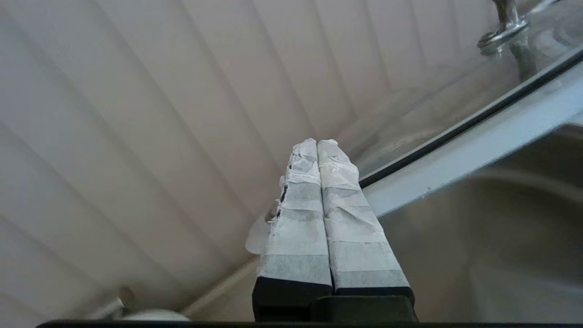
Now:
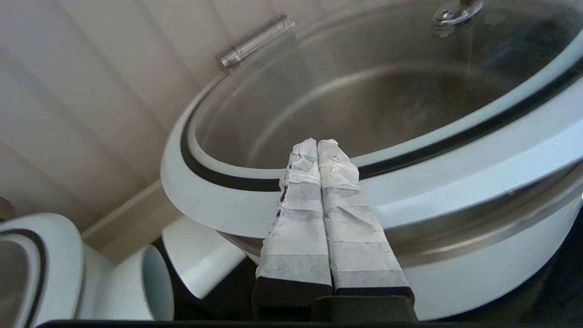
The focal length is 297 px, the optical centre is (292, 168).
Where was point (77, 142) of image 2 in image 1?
[187, 237]
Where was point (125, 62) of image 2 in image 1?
[232, 170]
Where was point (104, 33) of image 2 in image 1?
[220, 151]
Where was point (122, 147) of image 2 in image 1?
[221, 238]
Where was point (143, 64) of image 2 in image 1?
[246, 170]
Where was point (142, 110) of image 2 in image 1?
[240, 207]
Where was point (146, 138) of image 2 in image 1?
[240, 229]
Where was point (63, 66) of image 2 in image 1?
[187, 179]
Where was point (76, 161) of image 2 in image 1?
[184, 253]
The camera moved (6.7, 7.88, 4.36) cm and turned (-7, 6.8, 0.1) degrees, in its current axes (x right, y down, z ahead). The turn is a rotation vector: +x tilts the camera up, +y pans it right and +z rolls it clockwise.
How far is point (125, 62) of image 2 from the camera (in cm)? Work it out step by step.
In image 1: (232, 170)
Lens distortion: small
With the camera's turn undone = (232, 170) rotated by (7, -6.8, -0.1) degrees = (194, 133)
Parallax in y = 133 - 62 = 71 px
Pixels from centre = 133 - 168 = -35 px
Depth = (focal length * move down - pixels from centre * move ahead) / parallax = (297 * 7.88 - (-35) * 4.36) / 71 = (2340.36 - (-152.6)) / 71 = 2492.96 / 71 = 35.1 cm
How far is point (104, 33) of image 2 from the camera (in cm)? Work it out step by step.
In image 1: (220, 151)
Lens distortion: small
With the camera's turn undone = (220, 151) rotated by (7, -6.8, -0.1) degrees = (180, 113)
Parallax in y = 113 - 33 = 80 px
Pixels from centre = 113 - 168 = -55 px
Depth = (focal length * move down - pixels from centre * move ahead) / parallax = (297 * 7.88 - (-55) * 4.36) / 80 = (2340.36 - (-239.8)) / 80 = 2580.16 / 80 = 32.3 cm
